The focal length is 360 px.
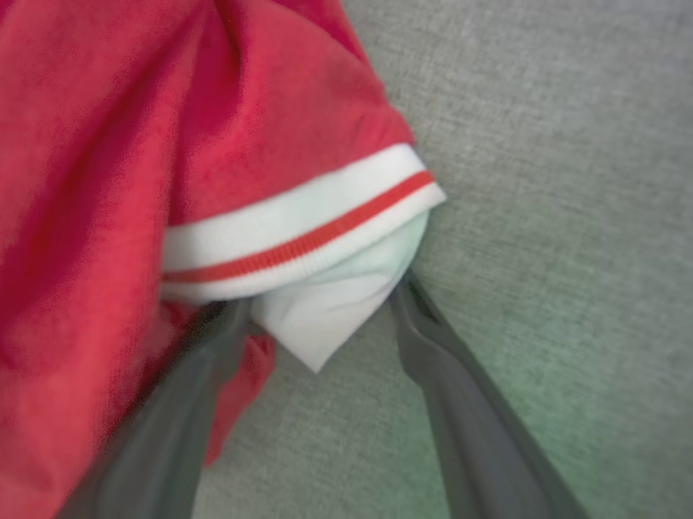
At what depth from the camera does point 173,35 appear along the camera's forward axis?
0.073 m

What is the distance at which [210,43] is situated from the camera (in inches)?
3.06

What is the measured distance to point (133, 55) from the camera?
6.9 cm

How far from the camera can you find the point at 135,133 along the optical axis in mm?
72

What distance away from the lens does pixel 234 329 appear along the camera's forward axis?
0.081 m

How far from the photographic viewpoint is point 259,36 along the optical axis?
0.252ft

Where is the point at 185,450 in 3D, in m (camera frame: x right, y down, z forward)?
(-0.030, 0.035, 0.062)

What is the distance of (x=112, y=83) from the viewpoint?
68mm

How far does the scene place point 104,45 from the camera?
0.217 feet

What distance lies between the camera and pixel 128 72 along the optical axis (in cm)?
6.9

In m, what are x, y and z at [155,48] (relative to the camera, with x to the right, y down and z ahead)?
(-0.041, -0.046, 0.071)
